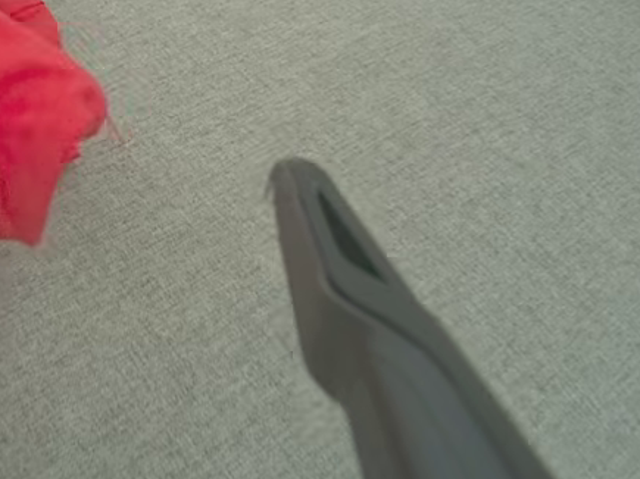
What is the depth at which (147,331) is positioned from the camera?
0.200 m

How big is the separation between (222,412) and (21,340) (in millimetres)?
55

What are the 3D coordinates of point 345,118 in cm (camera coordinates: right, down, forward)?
(0.9, -4.3, 26.6)

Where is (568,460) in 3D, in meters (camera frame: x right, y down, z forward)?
(0.060, 0.055, 0.219)

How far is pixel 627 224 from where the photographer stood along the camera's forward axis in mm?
277

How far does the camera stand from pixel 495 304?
241 millimetres

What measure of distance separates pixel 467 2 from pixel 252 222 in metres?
0.161

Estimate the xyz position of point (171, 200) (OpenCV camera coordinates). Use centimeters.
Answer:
(-4.5, -1.1, 22.5)

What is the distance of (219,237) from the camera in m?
0.223

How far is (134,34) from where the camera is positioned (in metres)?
0.261

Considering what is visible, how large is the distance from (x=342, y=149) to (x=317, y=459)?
104mm

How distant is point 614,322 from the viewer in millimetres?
250

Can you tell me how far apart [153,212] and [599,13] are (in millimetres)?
231

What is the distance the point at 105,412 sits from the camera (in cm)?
18.4

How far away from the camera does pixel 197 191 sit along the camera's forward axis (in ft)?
0.755

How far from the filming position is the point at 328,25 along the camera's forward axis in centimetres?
29.4

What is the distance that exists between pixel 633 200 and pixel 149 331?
0.573 feet

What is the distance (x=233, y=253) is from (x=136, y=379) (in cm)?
4.9
